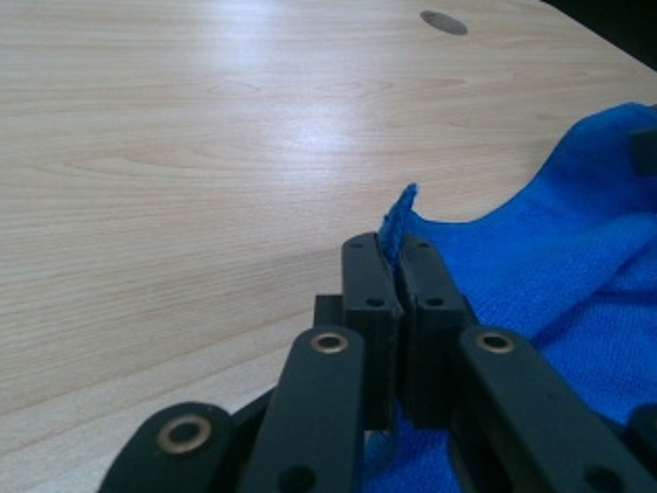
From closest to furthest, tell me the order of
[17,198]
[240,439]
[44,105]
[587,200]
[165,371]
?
[240,439], [165,371], [17,198], [44,105], [587,200]

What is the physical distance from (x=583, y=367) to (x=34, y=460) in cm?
19.6

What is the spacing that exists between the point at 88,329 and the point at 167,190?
7.2cm

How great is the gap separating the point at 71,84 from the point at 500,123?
0.268m

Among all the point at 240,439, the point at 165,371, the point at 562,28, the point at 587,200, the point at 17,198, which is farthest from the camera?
the point at 562,28

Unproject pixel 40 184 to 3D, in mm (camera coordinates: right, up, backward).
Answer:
(-116, 25, -184)

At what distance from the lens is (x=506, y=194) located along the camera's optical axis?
25.9 centimetres

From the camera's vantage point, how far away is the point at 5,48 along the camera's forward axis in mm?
238

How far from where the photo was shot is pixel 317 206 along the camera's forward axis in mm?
214

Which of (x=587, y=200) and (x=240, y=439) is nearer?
(x=240, y=439)

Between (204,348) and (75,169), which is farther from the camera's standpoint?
(75,169)

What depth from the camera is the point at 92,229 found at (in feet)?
0.575

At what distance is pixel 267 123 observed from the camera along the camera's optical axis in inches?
9.83

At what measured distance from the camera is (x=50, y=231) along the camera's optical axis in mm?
170

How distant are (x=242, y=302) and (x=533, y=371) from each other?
122 mm

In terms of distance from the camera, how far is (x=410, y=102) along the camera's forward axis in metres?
0.306

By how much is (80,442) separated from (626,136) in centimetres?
27.2

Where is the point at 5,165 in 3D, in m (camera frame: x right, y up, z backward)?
(-0.132, 0.033, -0.186)

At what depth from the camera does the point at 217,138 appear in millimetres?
231

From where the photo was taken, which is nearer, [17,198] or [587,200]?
[17,198]

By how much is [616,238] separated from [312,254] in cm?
14.4

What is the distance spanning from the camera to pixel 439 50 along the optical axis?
15.02 inches

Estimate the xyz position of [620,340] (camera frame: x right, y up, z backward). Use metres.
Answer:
(0.129, -0.041, -0.195)
